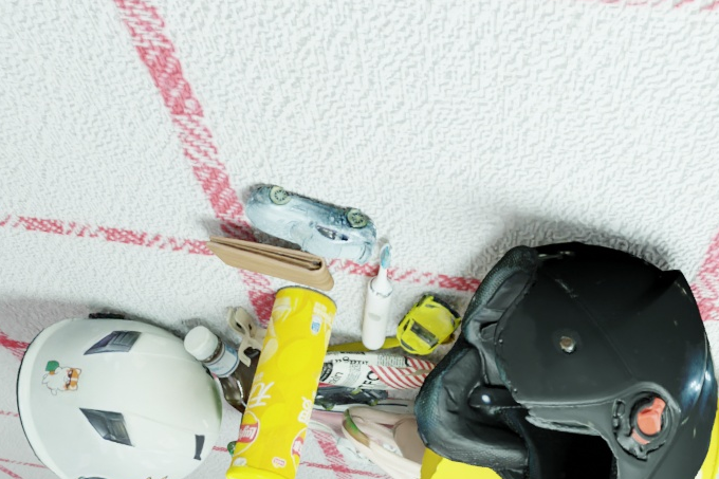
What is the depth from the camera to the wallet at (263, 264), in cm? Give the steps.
Edge pixels: (208, 244), (333, 277)
Real span parallel to the image plane ≈ 12.6 cm
Span in the image = sqrt((333 - 208)^2 + (277 - 244)^2) = 129 px
Focal length ≈ 970 px
Depth = focal length * real span / span in the image = 970 * 12.6 / 129 = 94.7 cm
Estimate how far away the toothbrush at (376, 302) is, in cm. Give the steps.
Edge pixels: (386, 242), (371, 350)
Real span parallel to the image plane ≈ 11.1 cm
Span in the image = sqrt((386 - 371)^2 + (350 - 242)^2) = 109 px
Depth = focal length * real span / span in the image = 970 * 11.1 / 109 = 98.8 cm
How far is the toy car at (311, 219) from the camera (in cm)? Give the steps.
Edge pixels: (244, 205), (377, 245)
Real span parallel to the image plane ≈ 12.3 cm
Span in the image = sqrt((377 - 244)^2 + (245 - 205)^2) = 139 px
Depth = focal length * real span / span in the image = 970 * 12.3 / 139 = 85.8 cm
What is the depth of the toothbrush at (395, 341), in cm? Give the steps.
Edge pixels: (328, 347), (456, 337)
Real span parallel to the image plane ≈ 14.6 cm
Span in the image = sqrt((456 - 328)^2 + (347 - 337)^2) = 128 px
Depth = focal length * real span / span in the image = 970 * 14.6 / 128 = 110.6 cm
